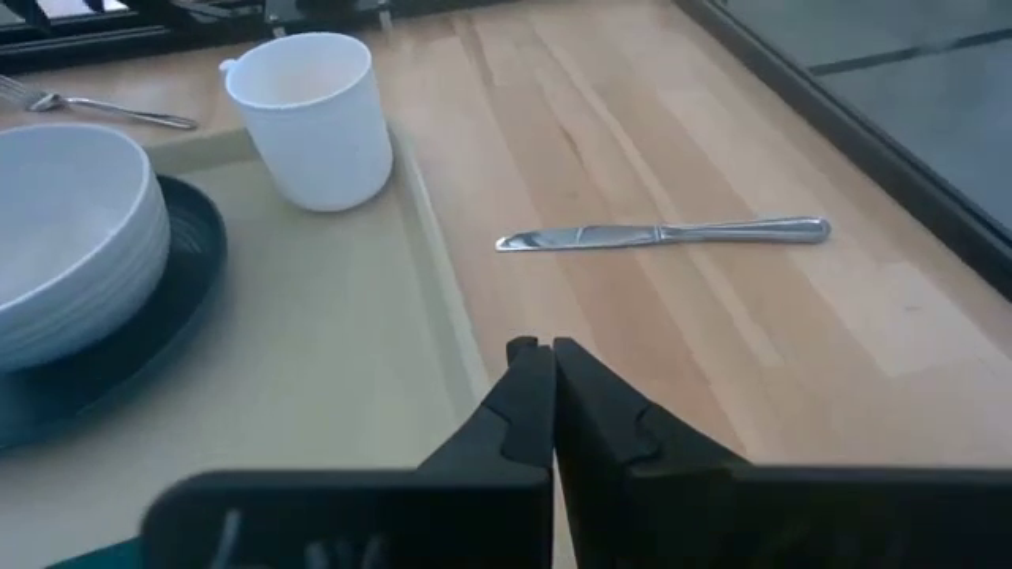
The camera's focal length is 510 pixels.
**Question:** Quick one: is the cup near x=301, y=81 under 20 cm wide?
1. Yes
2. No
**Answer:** 1. Yes

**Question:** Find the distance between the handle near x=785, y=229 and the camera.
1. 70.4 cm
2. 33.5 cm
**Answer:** 2. 33.5 cm

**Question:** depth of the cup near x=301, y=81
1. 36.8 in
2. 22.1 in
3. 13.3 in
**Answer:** 3. 13.3 in

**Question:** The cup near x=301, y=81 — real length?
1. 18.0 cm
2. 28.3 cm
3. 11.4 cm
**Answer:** 3. 11.4 cm

